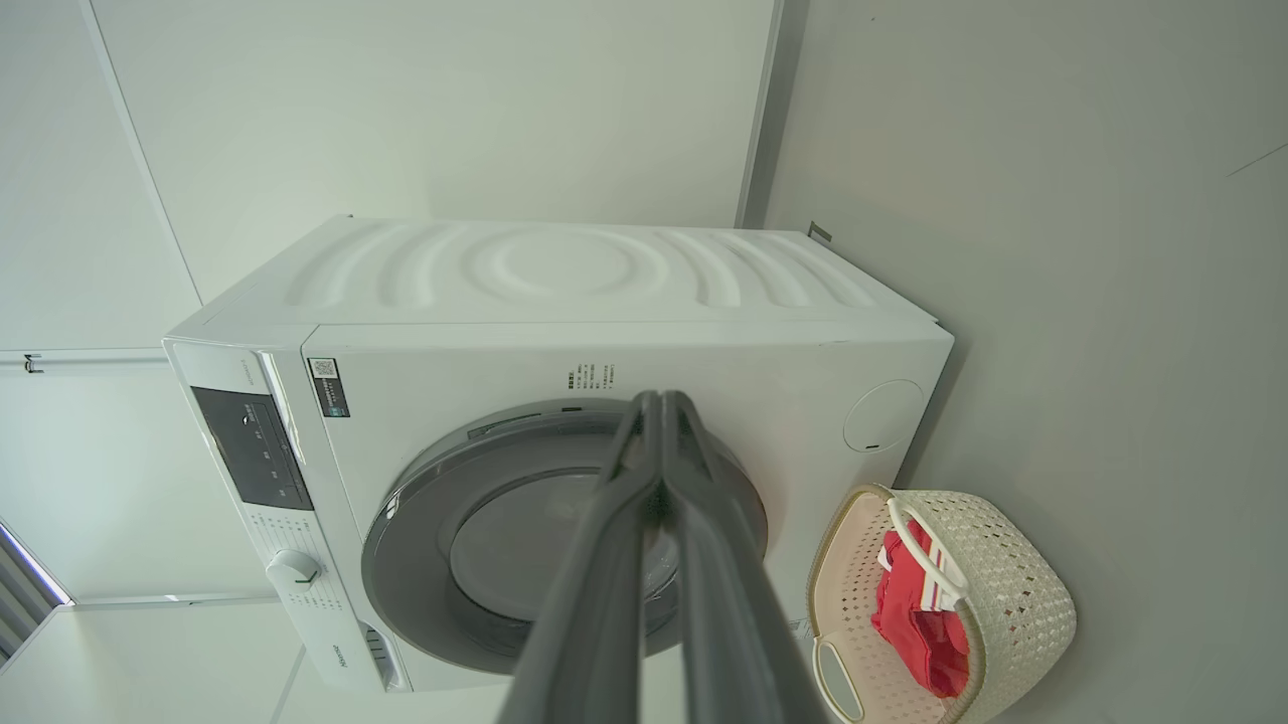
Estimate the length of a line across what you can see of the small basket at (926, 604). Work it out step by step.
Actual size ≈ 28.3 cm
Edges: (810, 604), (1072, 604)
Size in pixels = 1072 - 810 = 262 px
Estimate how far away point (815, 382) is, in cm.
53.7
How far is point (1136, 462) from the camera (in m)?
0.393
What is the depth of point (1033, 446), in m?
0.486
